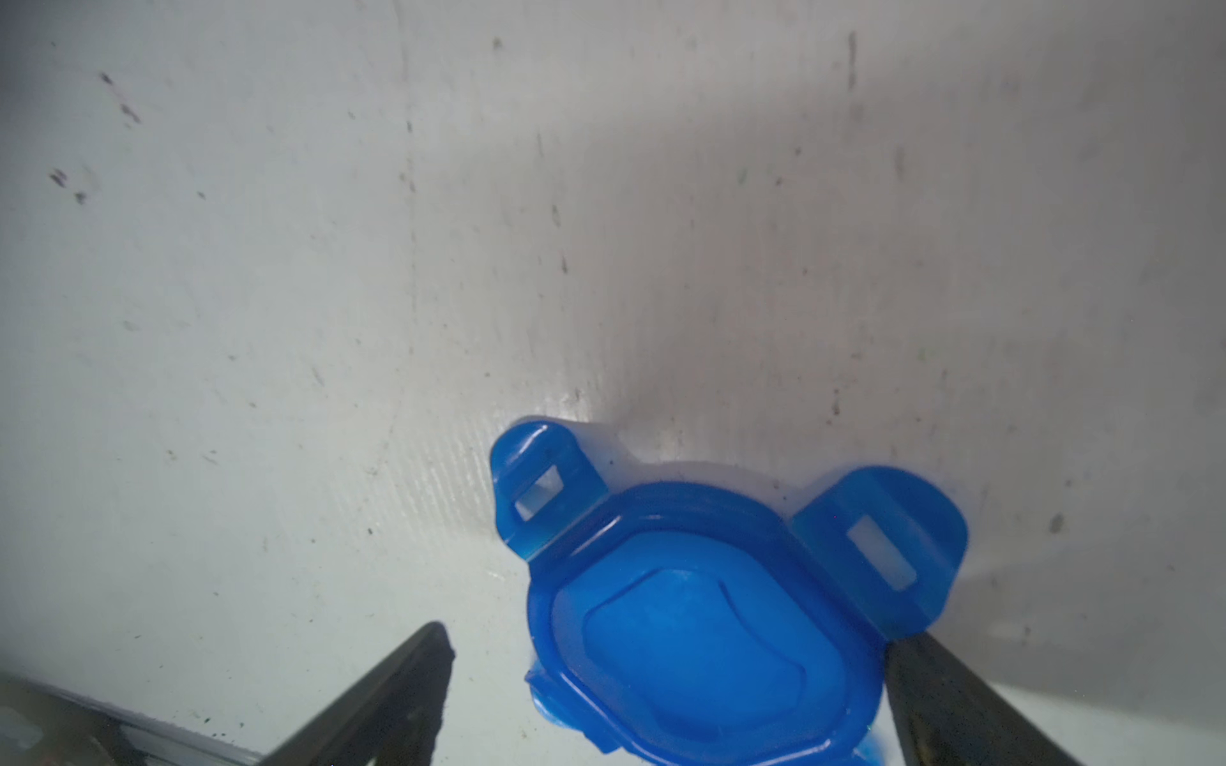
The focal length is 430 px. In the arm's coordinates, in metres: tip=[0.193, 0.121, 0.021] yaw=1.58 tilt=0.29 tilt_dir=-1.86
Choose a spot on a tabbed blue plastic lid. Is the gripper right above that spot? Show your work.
Tabbed blue plastic lid: at (696, 616)
Spot straight below the gripper: (651, 640)
Error right in the picture ≈ 0.010 m
Error up in the picture ≈ 0.008 m
Picture right, in the arm's axes = (cos(yaw), sin(yaw)) = (cos(1.58), sin(1.58)) = (-0.009, 1.000)
Picture up, in the arm's axes = (-sin(yaw), cos(yaw)) = (-1.000, -0.009)
Move = error right * picture right + error up * picture up = 0.010 * (-0.009, 1.000) + 0.008 * (-1.000, -0.009) = (-0.008, 0.010) m
New position = tip + move = (0.193, 0.121) + (-0.008, 0.010) = (0.185, 0.131) m
Distance to move = sqrt((-0.008)^2 + 0.010^2) = 0.013 m
Lined up (within 0.02 m)? 0.013 < 0.02, so yes
